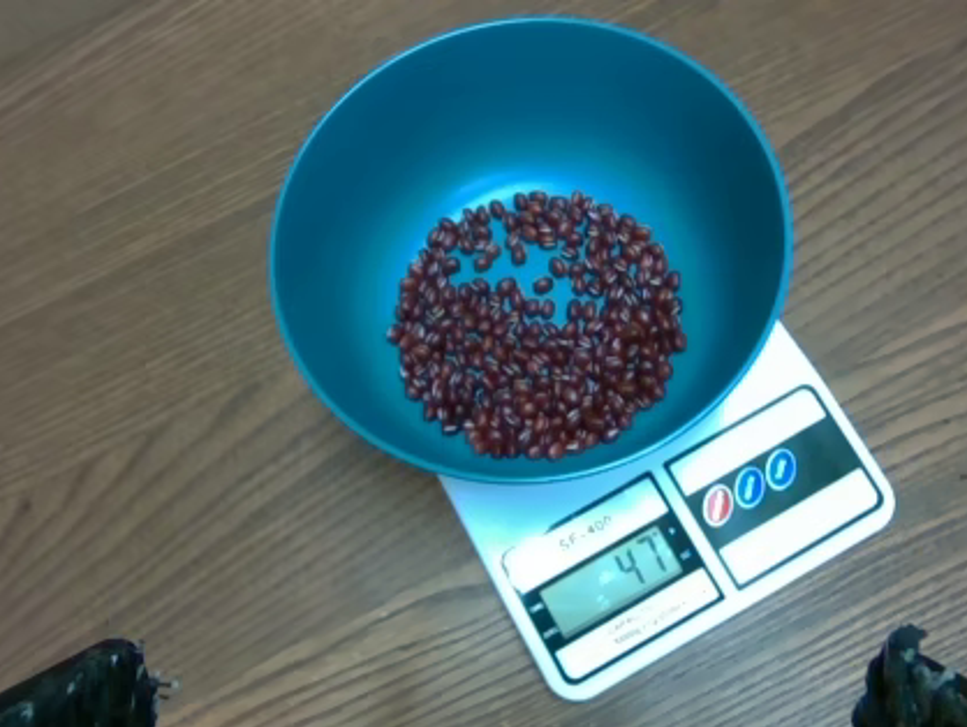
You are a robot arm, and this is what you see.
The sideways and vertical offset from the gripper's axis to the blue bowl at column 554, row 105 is 1.4 centimetres right and 5.3 centimetres up.
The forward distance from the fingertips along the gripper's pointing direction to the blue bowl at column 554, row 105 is 24.4 centimetres.
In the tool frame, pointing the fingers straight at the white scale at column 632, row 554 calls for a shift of 4.4 centimetres right and 10.2 centimetres down.
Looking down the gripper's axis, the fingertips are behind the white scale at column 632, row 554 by 16.6 centimetres.
